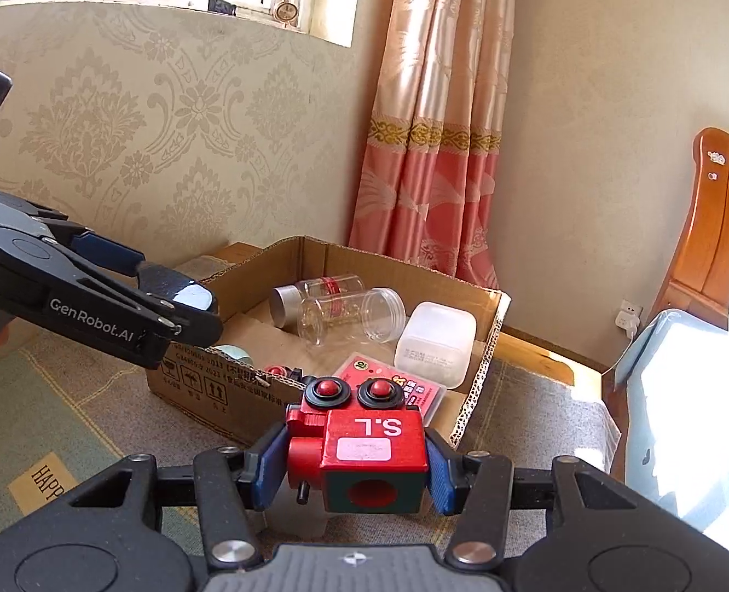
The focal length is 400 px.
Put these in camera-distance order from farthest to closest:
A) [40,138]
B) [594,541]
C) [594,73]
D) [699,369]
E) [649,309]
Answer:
[649,309] → [594,73] → [699,369] → [40,138] → [594,541]

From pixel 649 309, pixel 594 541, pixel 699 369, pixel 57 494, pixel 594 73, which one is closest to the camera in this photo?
pixel 594 541

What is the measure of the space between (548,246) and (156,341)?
55.54 inches

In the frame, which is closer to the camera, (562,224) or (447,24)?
(447,24)

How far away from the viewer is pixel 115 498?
0.070 m

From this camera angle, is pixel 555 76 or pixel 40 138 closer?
pixel 40 138

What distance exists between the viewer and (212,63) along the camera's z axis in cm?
46.7

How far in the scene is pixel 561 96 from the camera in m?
1.129

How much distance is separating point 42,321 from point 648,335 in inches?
54.90

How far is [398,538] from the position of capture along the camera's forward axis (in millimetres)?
232

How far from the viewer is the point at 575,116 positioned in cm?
113.4

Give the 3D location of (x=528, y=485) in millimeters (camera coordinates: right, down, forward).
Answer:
(41, 45, 86)

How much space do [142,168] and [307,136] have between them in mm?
369

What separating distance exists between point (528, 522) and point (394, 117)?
0.822 meters

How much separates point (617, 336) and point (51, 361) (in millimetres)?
1618

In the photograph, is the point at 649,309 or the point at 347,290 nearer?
the point at 347,290

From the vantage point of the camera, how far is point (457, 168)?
1.013 metres

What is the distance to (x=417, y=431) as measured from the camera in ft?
0.409

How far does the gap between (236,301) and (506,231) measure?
1.187 m

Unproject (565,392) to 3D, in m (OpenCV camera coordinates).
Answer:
(0.220, 0.100, 0.398)

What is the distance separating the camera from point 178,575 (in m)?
0.044

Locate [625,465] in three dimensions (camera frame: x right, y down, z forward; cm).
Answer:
(67.6, 41.3, 82.1)

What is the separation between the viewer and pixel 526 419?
0.352 m
